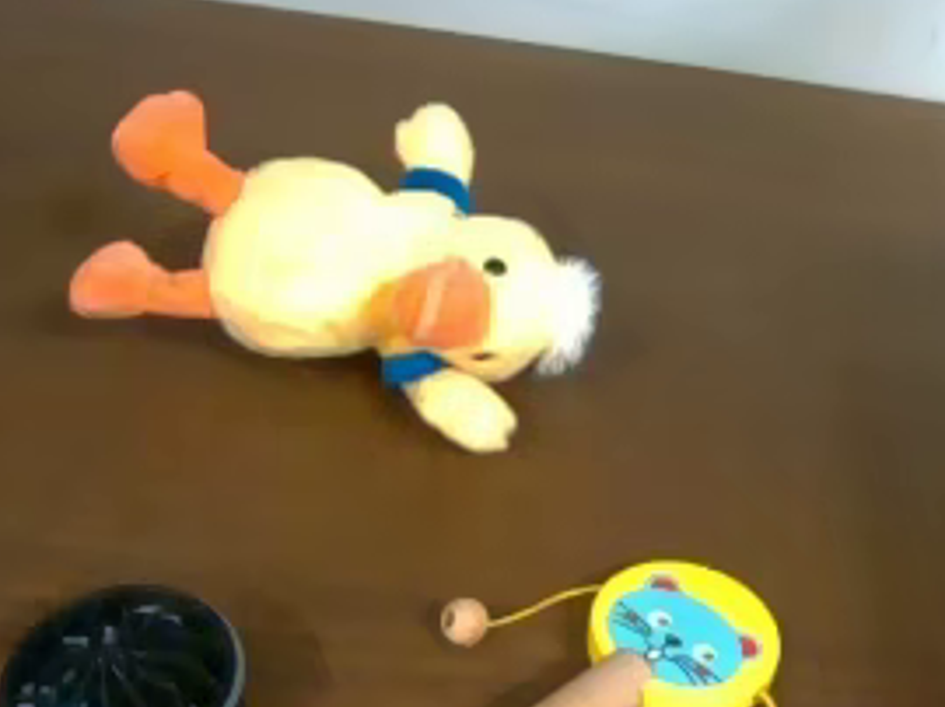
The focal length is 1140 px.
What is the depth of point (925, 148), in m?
0.555
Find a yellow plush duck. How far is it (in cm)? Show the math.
Position in the image: (351, 271)
Opposite edges: (119, 161), (592, 324)
Apparent size = √((592 - 119)² + (324 - 161)²) = 500 px
Physical size ≈ 15.3 cm
Distance = focal length · physical size / apparent size = 1140 · 15.3 / 500 = 34.9 cm
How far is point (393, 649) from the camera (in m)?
0.288
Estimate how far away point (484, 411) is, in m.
0.339
